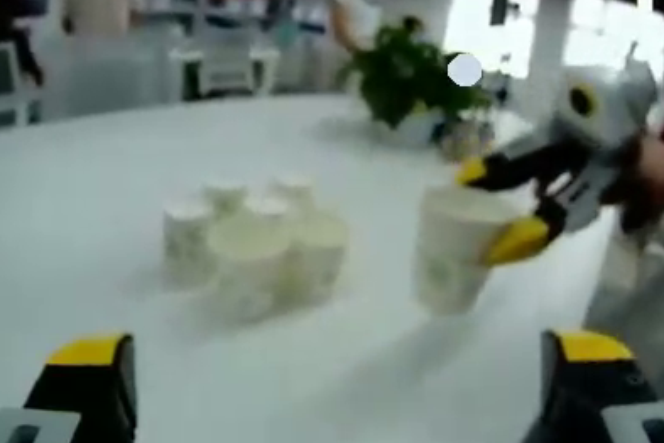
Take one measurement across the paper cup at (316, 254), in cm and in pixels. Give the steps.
Real size ≈ 9.7 cm
Edge pixels: (307, 302), (324, 213)
Size in the image = sqrt((324 - 307)^2 + (302 - 213)^2) = 91 px
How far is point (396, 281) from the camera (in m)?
0.416
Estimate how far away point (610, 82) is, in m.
0.197
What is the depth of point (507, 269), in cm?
45.5
